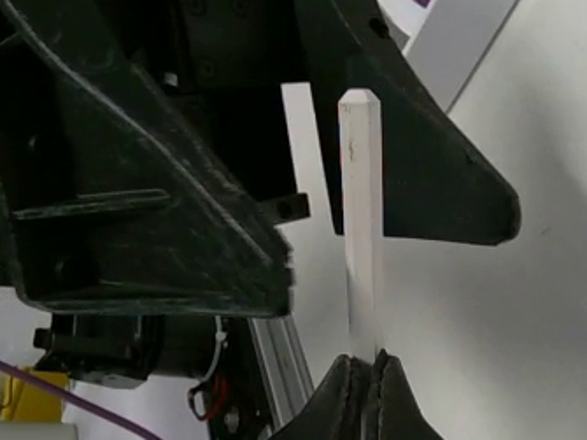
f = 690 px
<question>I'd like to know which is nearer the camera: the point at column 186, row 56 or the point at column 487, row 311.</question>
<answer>The point at column 186, row 56.</answer>
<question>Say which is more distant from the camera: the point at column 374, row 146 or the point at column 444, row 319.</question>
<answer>The point at column 444, row 319.</answer>
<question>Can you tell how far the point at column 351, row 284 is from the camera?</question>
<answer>141 mm.</answer>
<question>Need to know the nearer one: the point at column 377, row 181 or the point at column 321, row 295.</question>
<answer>The point at column 377, row 181.</answer>
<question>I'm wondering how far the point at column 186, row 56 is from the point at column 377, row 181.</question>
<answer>94 mm.</answer>
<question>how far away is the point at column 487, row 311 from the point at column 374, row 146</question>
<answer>214 mm.</answer>
